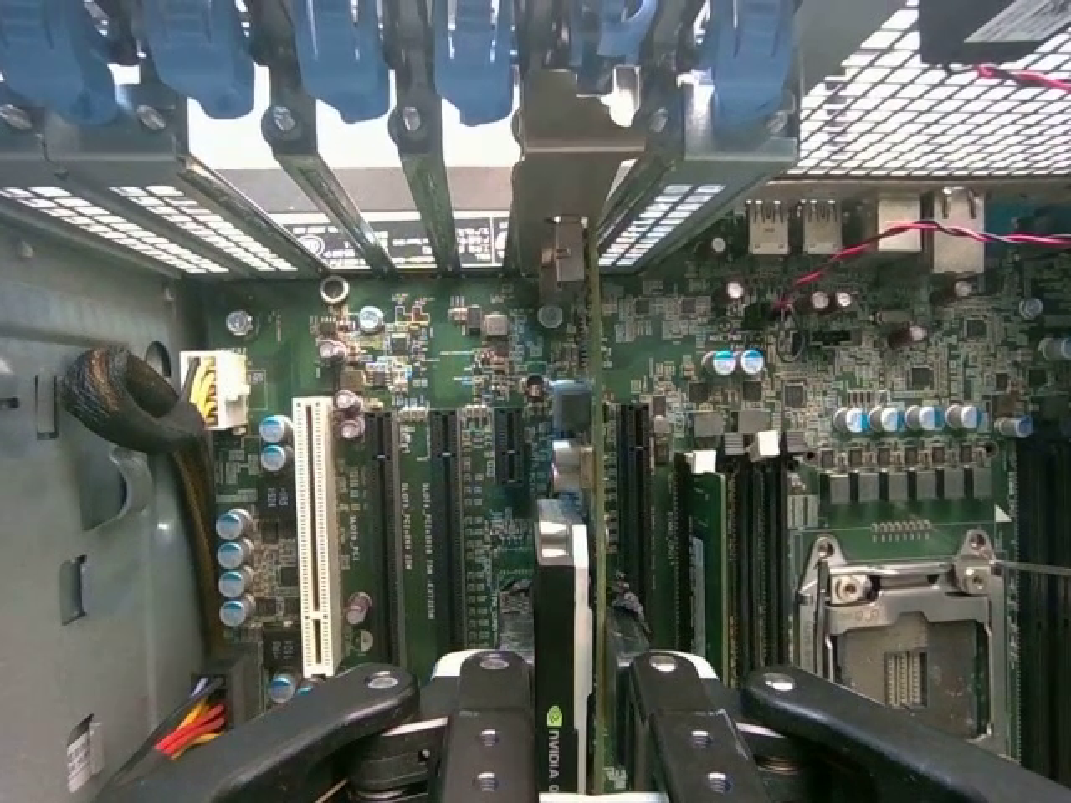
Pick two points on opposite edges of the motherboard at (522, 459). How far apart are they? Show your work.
Real span: about 27.6 cm
Edges: (215, 438), (1018, 494)
Span in the image = sqrt((1018 - 215)^2 + (494 - 438)^2) = 805 px
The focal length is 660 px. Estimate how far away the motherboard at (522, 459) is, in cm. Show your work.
Distance = focal length * real span / span in the image = 660 * 27.6 / 805 = 22.6 cm
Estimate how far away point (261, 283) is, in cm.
21.1
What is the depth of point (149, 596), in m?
0.18
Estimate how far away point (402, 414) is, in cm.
21.5
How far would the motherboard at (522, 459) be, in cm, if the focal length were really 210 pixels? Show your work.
Distance = focal length * real span / span in the image = 210 * 27.6 / 805 = 7.2 cm
